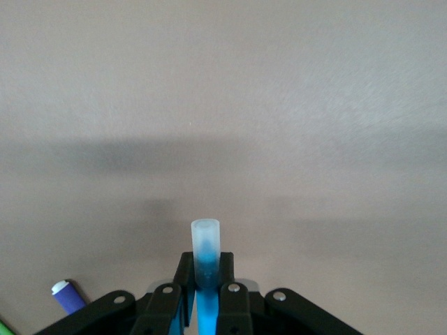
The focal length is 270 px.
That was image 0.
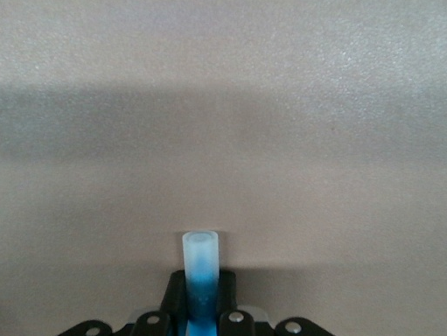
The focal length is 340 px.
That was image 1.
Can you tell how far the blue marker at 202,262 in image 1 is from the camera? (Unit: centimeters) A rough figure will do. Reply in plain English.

Somewhere near 14 cm.

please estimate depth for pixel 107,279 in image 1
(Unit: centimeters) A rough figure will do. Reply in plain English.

I'd estimate 16 cm.

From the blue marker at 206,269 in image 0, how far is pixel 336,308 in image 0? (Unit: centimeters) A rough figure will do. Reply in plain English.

About 17 cm.

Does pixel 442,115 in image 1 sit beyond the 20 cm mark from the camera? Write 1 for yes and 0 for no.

0

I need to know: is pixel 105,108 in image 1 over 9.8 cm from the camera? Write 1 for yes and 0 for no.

1

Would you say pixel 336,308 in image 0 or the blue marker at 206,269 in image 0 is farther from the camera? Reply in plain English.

I'd go with pixel 336,308 in image 0.

